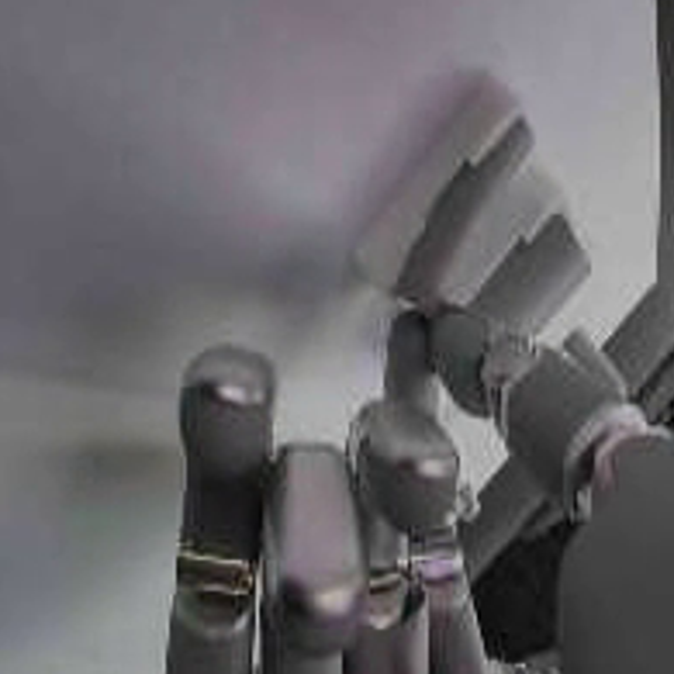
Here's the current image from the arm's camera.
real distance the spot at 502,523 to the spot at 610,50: 51 cm
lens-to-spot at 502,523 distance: 55 cm
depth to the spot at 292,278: 13 cm
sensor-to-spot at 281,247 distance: 12 cm
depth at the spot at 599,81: 14 cm
